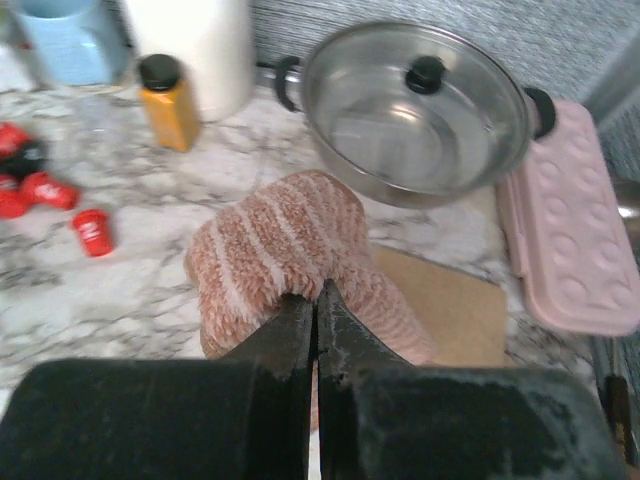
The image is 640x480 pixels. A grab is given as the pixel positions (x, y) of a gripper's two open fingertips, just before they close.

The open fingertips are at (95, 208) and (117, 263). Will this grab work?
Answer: Yes

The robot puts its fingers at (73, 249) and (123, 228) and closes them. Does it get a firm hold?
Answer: Yes

